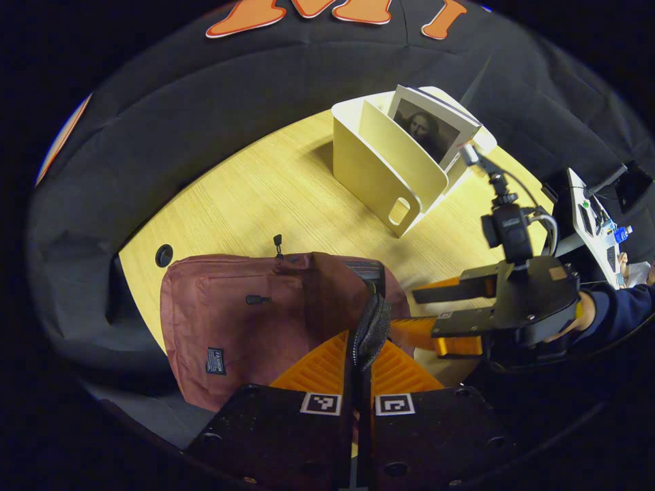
- Does the schoolbag at [237, 320] lie beyond 10 centimetres of the camera?
- yep
- Need the farther of the spot at [215, 360] and the spot at [277, 391] from the camera.
- the spot at [215, 360]
- what's the real distance the schoolbag at [237, 320] to the spot at [279, 180]
- 34.8 centimetres
- Say how far the spot at [277, 391] is from the spot at [215, 360].
- 24.3 centimetres
